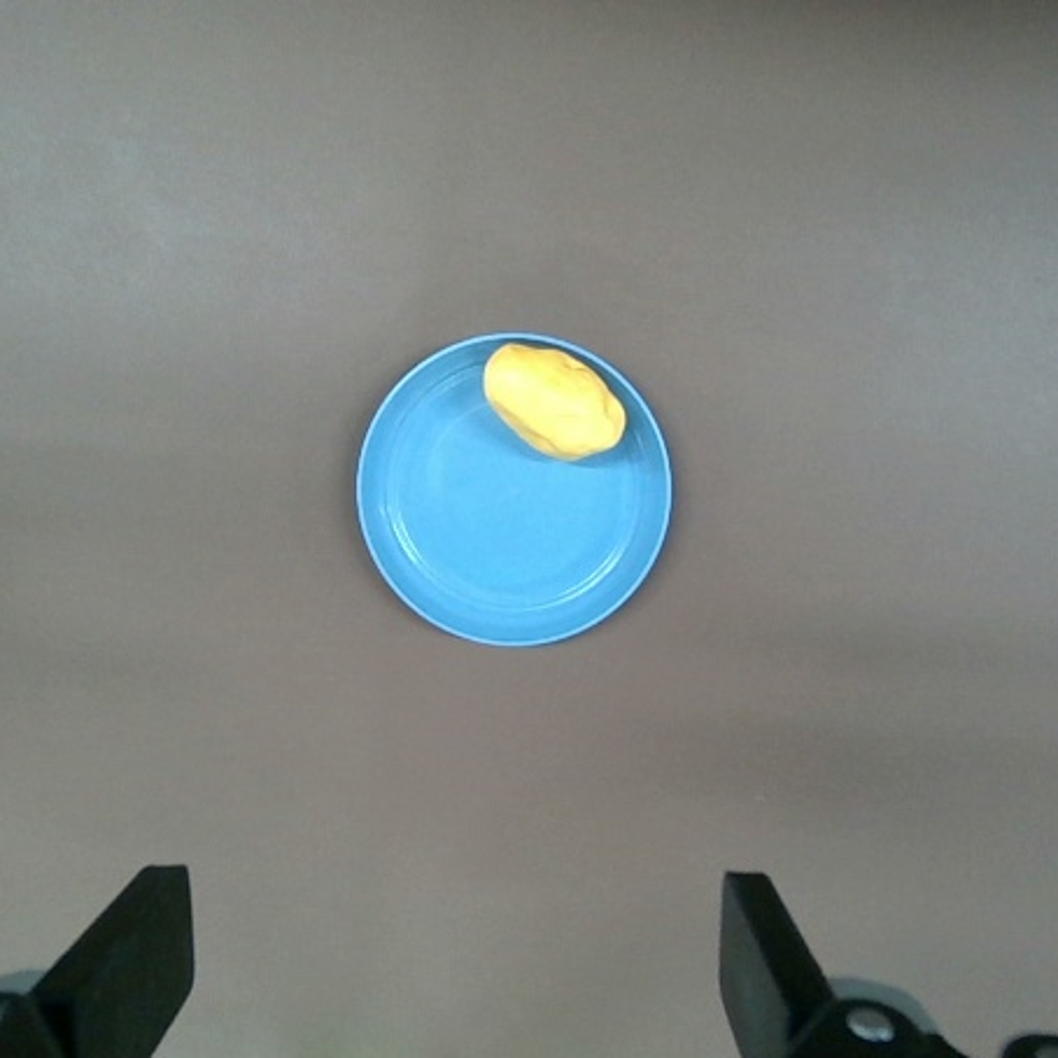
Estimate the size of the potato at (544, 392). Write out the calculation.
Real size ≈ 8.9 cm
Edge pixels: (497, 350), (607, 448)
Size in pixels = √((607 − 497)² + (448 − 350)²) = 147 px
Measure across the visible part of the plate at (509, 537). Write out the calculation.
Real size ≈ 20.1 cm
Edge pixels: (357, 490), (672, 490)
Size in pixels = 672 − 357 = 315 px
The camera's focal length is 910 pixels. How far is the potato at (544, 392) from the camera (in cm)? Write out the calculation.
Depth = focal length × real size ÷ size in pixels = 910 × 8.9 ÷ 147 = 55.1 cm
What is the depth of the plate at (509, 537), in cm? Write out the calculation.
Depth = focal length × real size ÷ size in pixels = 910 × 20.1 ÷ 315 = 58.1 cm
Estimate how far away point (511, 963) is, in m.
0.662
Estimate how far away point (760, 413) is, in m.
0.580
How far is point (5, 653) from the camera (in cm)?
61.9
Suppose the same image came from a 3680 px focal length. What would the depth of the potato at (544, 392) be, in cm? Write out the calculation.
Depth = focal length × real size ÷ size in pixels = 3680 × 8.9 ÷ 147 = 222.8 cm
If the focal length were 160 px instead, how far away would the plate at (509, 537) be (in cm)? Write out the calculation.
Depth = focal length × real size ÷ size in pixels = 160 × 20.1 ÷ 315 = 10.2 cm
